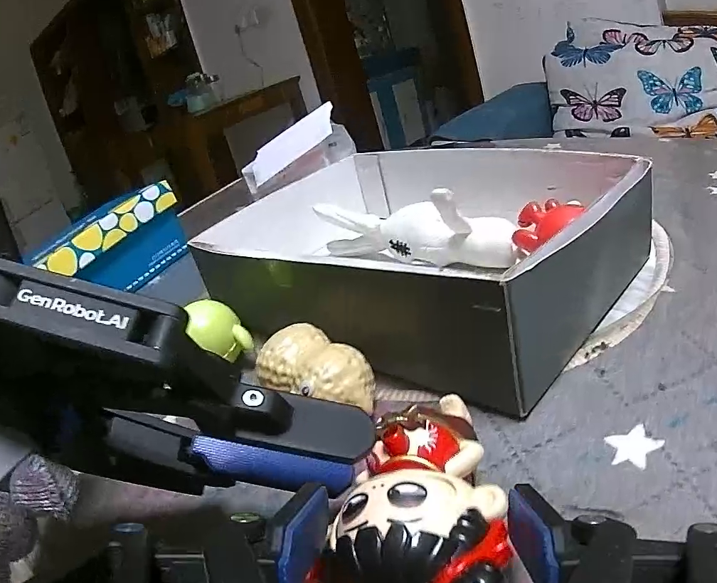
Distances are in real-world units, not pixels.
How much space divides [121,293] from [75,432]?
7.2 centimetres

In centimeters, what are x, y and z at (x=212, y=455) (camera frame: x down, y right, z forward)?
(6.1, -5.7, 19.0)

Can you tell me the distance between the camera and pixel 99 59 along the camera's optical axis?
147.02 inches

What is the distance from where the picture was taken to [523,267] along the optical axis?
0.677 feet

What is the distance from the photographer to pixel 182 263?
1.998ft

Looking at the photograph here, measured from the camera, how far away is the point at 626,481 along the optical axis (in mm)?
180

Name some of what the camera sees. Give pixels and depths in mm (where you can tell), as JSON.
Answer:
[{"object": "grey open box", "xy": [581, 244], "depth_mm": 231}, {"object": "blue patterned box", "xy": [119, 237], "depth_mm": 546}, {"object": "butterfly cushion", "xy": [645, 80], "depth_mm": 1366}, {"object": "white plush rabbit", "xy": [439, 233], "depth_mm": 352}, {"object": "red toy", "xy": [549, 219]}]

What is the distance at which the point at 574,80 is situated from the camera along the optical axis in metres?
1.52

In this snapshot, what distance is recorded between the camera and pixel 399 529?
11.7 cm

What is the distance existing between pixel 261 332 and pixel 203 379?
235 millimetres

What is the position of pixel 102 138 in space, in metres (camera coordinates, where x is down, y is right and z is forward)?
(-1.321, -2.135, 3.917)

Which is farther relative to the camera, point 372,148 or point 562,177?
point 372,148

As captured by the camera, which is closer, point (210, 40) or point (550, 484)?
point (550, 484)

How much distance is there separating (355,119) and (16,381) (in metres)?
2.74

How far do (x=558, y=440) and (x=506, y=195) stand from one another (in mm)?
233

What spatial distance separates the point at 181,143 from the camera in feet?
7.35

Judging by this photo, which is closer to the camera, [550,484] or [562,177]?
[550,484]

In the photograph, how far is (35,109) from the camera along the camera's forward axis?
12.543ft
